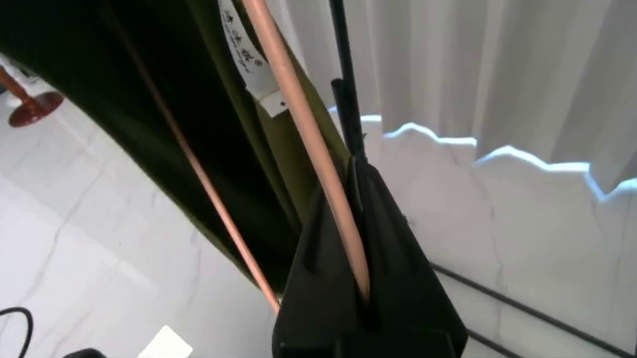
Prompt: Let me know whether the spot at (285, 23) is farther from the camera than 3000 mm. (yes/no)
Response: no

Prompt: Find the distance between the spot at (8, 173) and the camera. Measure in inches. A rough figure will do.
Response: approximately 80 in

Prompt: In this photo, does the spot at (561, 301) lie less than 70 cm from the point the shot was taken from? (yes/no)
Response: no

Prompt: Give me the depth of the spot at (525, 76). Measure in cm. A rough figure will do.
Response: approximately 107 cm

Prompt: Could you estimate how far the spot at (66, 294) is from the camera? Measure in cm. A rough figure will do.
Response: approximately 136 cm

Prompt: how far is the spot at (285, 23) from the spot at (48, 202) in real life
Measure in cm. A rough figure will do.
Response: approximately 155 cm

